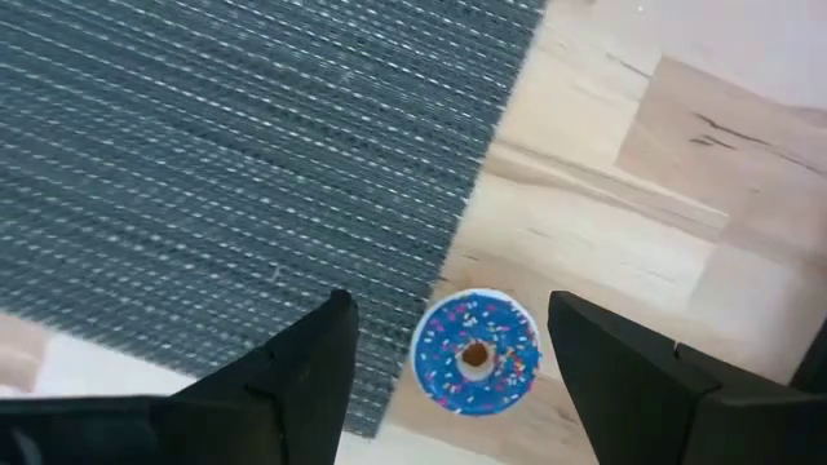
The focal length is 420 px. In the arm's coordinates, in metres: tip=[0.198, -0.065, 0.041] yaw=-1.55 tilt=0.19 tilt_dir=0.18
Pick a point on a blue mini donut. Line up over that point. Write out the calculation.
Blue mini donut: pixel (474, 317)
Where the gripper would land: (448, 257)
Offset right in the picture ≈ 0.009 m
Offset up in the picture ≈ -0.018 m
Picture right, in the arm's axes = (cos(yaw), sin(yaw)) = (cos(-1.55), sin(-1.55)) = (0.021, -1.000)
Picture up, in the arm's axes = (-sin(yaw), cos(yaw)) = (1.000, 0.021)
Move = offset right · picture right + offset up · picture up = 0.009 · (0.021, -1.000) + (-0.018) · (1.000, 0.021) = (-0.018, -0.009) m
Target = tip + move = (0.198, -0.065) + (-0.018, -0.009) = (0.180, -0.074) m
Length of the move = √((-0.018)² + (-0.009)²) = 0.02012 m
Lined up already (within 0.02 m)? 0.02012 ≥ 0.02, so no
